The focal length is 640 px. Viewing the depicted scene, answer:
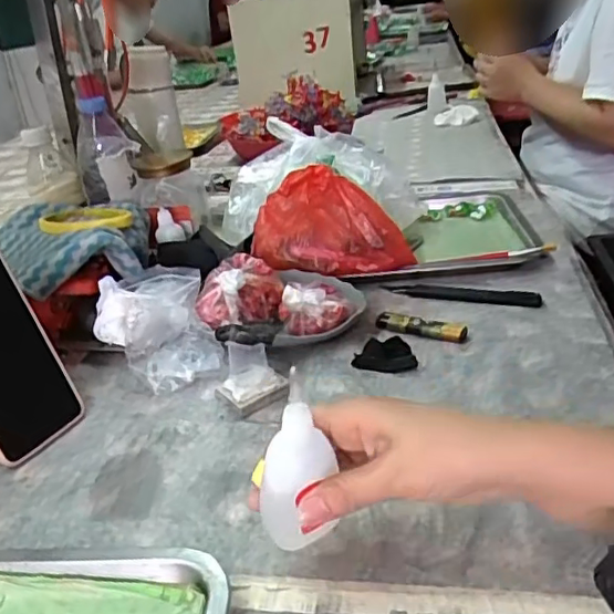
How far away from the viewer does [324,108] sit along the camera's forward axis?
1.114 meters

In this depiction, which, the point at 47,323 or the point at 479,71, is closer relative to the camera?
the point at 47,323

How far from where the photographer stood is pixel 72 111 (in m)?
0.832

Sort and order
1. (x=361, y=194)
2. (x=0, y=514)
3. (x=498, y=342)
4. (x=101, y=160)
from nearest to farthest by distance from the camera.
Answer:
(x=0, y=514) < (x=498, y=342) < (x=361, y=194) < (x=101, y=160)

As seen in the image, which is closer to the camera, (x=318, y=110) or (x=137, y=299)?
(x=137, y=299)

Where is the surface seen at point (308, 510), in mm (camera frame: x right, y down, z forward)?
(0, 102, 321)

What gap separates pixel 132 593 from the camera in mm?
354

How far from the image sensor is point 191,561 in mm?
355

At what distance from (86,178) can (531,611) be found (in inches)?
25.29

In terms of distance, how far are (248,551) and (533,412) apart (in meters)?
0.227

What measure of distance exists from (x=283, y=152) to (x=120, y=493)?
49.2cm

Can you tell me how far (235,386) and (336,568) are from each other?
0.183 metres

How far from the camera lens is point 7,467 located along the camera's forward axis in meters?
0.464

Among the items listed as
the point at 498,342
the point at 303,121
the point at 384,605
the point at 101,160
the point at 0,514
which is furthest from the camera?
the point at 303,121

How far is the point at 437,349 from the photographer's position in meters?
0.548

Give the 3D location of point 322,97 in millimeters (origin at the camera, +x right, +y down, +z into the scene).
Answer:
(27, -365, 1107)

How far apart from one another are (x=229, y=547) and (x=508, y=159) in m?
0.800

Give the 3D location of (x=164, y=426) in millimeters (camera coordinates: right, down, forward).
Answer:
(-110, 92, 488)

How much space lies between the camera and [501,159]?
1003 mm

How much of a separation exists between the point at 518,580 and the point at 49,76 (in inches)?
30.40

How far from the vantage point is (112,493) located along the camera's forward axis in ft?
1.419

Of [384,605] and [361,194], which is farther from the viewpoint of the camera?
[361,194]

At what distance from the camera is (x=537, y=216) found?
0.748 m
